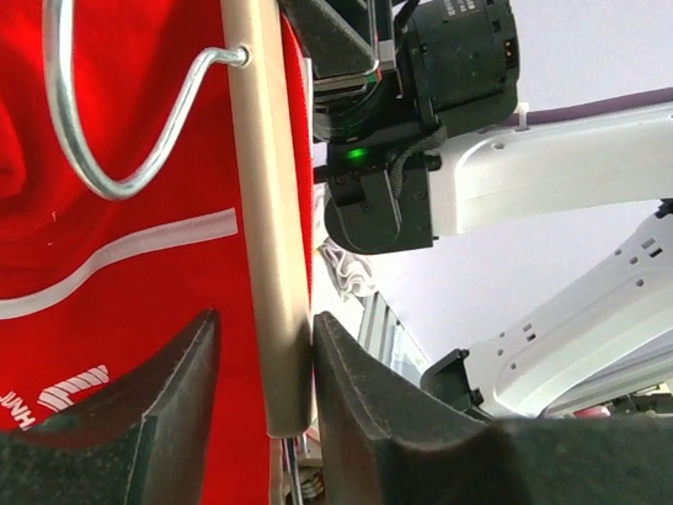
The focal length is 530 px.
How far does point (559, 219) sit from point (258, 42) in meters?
0.690

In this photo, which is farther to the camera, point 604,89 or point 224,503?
point 604,89

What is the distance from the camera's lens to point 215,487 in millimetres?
173

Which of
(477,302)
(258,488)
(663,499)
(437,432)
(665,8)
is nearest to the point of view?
(663,499)

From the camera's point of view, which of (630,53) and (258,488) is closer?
(258,488)

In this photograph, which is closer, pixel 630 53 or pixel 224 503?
pixel 224 503

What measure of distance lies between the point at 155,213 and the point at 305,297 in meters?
0.064

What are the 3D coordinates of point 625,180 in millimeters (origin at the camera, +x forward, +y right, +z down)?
(335, 170, -43)

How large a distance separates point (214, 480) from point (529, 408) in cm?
34.5

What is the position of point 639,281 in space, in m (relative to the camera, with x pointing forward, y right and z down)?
(0.394, 0.209, 0.020)

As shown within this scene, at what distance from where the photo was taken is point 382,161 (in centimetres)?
31.4

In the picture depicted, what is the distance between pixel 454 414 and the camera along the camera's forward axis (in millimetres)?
80

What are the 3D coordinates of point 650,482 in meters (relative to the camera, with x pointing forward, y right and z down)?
(0.034, 0.019, 0.014)

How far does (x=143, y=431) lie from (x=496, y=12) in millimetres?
280

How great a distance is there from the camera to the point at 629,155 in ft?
1.070

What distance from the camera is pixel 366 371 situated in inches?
3.91

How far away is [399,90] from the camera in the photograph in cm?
30.9

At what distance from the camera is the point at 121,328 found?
18.4 cm

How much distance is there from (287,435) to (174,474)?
65 mm

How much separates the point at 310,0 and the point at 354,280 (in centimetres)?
56.6

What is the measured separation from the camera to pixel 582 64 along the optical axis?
67.0 centimetres

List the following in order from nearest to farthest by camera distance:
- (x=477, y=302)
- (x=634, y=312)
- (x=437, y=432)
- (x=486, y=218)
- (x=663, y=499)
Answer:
1. (x=663, y=499)
2. (x=437, y=432)
3. (x=486, y=218)
4. (x=634, y=312)
5. (x=477, y=302)

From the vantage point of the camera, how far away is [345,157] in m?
0.324
